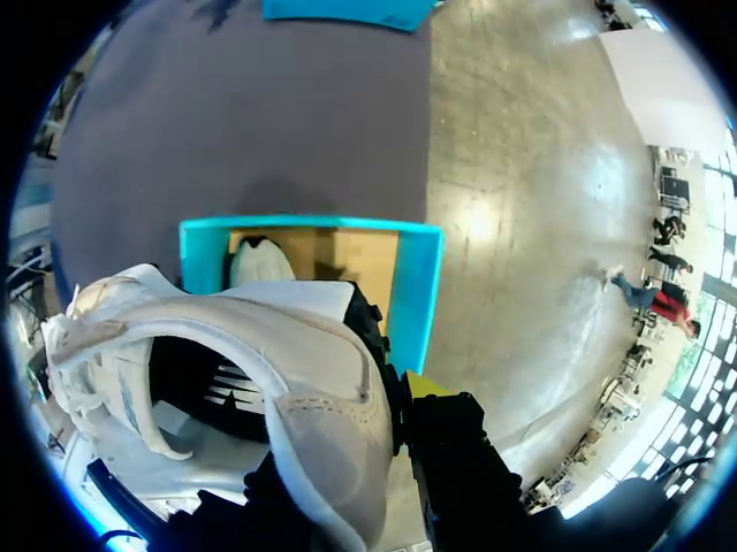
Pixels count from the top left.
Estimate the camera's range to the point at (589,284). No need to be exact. Depth: 208 centimeters.
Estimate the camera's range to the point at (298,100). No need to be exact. Depth: 29 centimeters.
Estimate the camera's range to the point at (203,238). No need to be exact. Depth: 23 centimeters.
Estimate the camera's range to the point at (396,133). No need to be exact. Depth: 35 centimeters.
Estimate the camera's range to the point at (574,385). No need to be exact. Depth: 279 centimeters.
